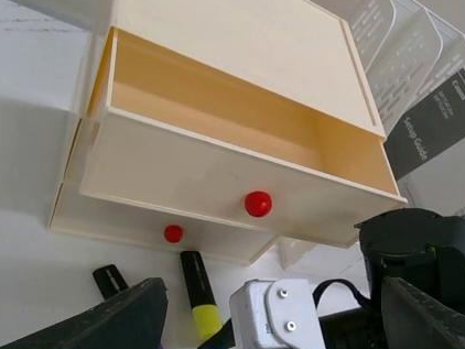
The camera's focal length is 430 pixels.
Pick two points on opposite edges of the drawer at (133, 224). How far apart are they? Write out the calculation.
Real size ≈ 22.3 cm
Edge pixels: (55, 205), (258, 256)
Size in pixels = √((258 - 55)² + (256 - 205)²) = 209 px
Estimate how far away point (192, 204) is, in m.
0.29
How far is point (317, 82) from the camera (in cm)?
35.2
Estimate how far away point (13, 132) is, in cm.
44.6
